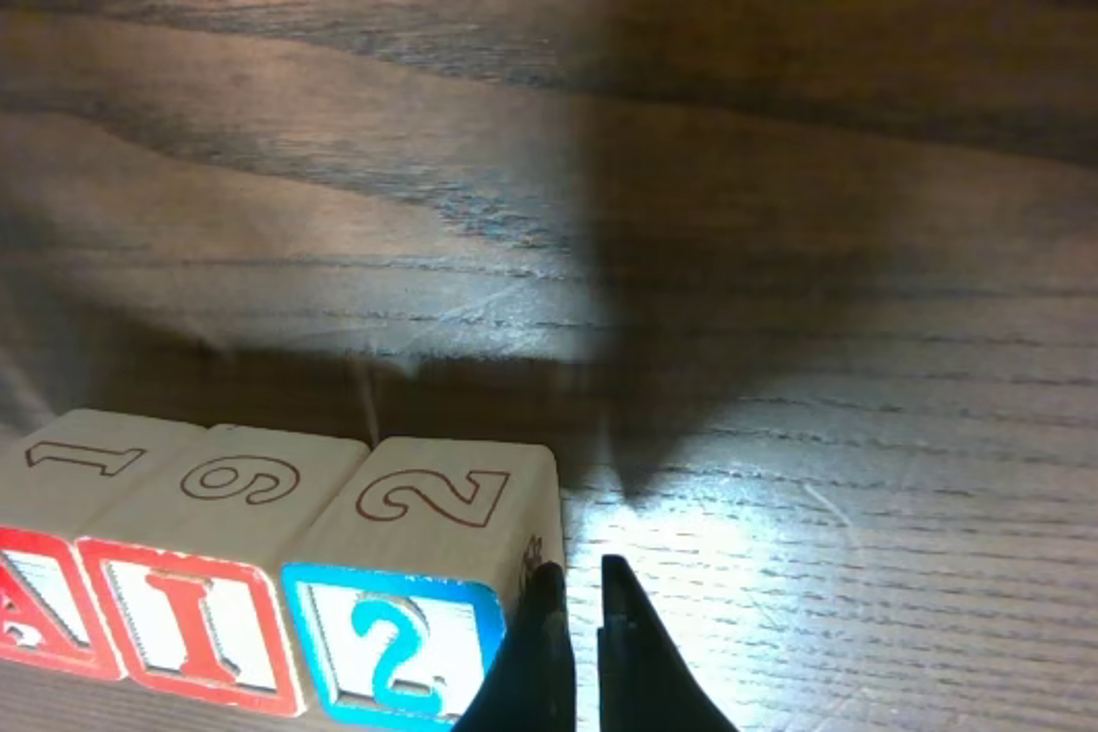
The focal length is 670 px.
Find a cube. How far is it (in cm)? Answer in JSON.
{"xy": [183, 546], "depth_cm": 8.8}
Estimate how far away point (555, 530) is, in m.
0.106
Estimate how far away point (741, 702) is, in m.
0.120
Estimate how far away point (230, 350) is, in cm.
10.8
